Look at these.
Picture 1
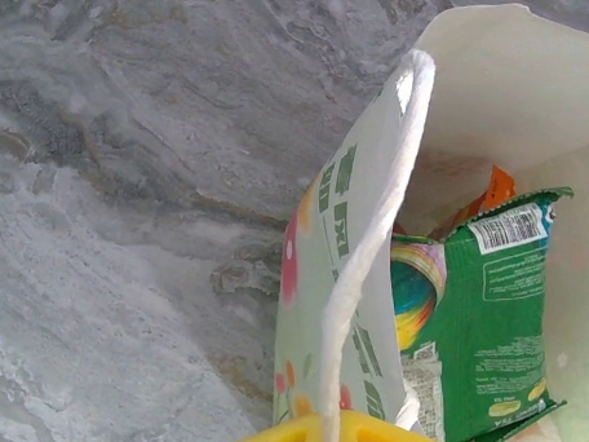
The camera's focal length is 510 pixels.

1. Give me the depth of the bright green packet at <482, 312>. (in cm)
about 22.5 cm
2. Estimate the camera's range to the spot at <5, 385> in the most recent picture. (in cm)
about 32.0 cm
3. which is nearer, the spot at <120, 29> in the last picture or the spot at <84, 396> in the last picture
the spot at <84, 396> in the last picture
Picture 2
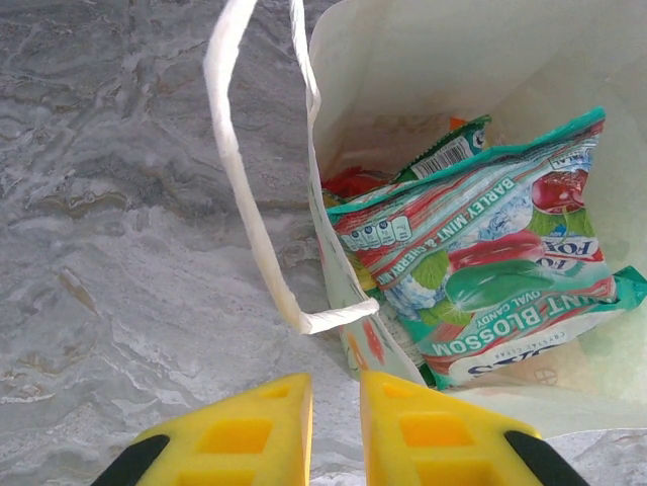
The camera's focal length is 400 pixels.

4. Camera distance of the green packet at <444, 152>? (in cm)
about 23.1 cm
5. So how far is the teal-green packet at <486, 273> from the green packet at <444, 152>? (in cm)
about 7.6 cm
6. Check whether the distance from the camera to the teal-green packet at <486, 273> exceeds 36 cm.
nope
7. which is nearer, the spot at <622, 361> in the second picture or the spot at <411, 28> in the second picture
the spot at <411, 28> in the second picture
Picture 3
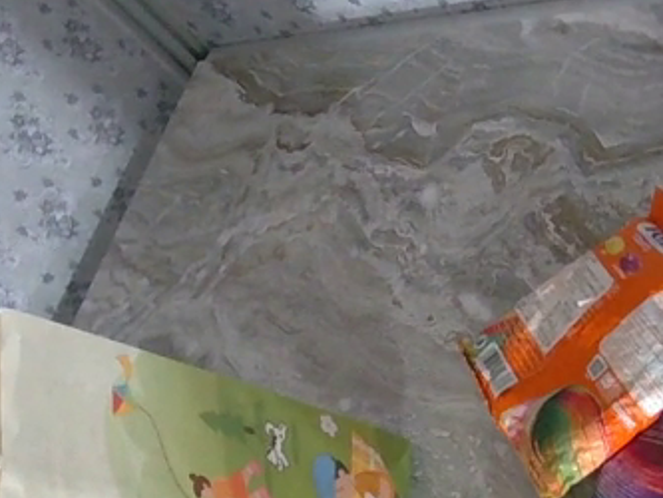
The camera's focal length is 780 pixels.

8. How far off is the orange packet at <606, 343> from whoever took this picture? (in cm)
about 41.0 cm
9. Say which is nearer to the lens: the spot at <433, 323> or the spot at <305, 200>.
the spot at <433, 323>
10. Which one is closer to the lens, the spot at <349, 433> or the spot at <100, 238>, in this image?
the spot at <349, 433>
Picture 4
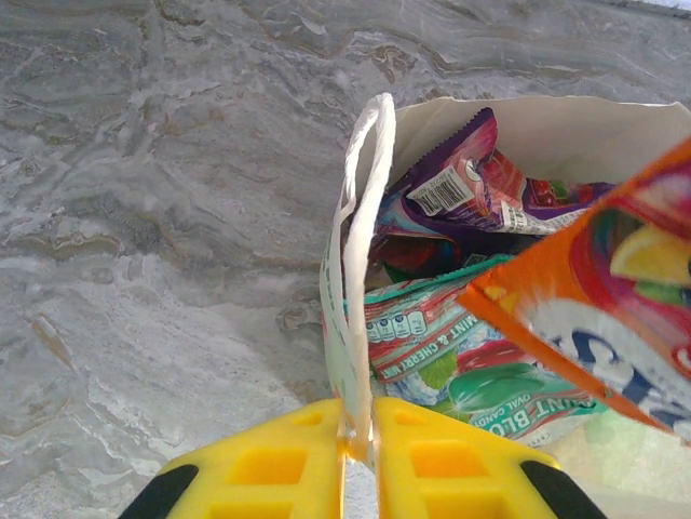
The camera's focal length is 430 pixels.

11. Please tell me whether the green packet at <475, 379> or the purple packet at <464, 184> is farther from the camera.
the green packet
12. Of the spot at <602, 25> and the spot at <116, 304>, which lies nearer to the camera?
the spot at <116, 304>
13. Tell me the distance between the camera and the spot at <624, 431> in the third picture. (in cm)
about 38.4 cm
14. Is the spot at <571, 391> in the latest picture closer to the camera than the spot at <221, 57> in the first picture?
yep
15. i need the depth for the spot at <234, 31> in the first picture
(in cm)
about 42.7 cm
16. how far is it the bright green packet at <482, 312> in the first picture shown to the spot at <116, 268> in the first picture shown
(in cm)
about 24.7 cm
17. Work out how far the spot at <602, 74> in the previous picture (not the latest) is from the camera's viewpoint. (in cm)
about 56.0 cm
